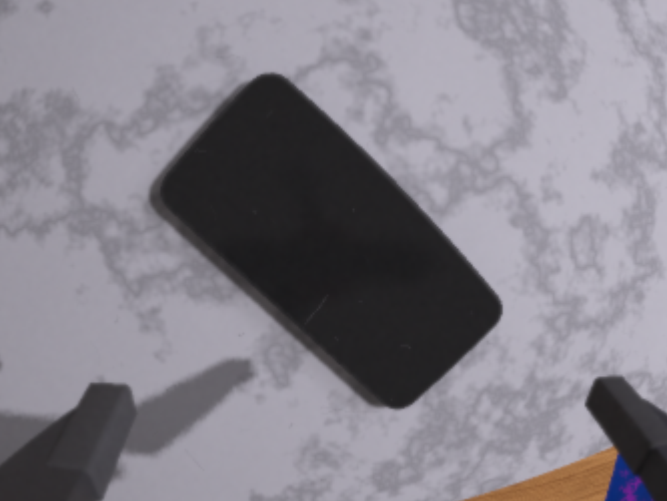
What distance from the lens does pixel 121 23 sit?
163mm

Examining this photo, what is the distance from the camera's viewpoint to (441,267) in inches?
7.11

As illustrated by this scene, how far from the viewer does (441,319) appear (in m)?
0.184

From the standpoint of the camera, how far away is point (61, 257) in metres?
0.176

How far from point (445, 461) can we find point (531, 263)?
0.105 meters

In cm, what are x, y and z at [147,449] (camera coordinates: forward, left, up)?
(19.3, 9.0, -9.5)

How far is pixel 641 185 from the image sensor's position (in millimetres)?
190

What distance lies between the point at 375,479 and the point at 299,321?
0.308 ft

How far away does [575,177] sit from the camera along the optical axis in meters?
0.187

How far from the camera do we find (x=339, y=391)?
0.638 ft

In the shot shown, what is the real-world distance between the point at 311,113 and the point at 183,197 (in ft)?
0.192

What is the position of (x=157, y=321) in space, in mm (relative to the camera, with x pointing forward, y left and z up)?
(184, 76, -29)

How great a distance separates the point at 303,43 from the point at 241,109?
3.8cm

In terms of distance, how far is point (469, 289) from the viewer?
0.183 m
